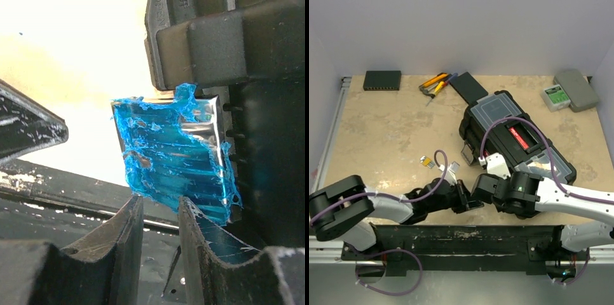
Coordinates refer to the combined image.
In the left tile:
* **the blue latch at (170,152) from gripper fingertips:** 3 centimetres.
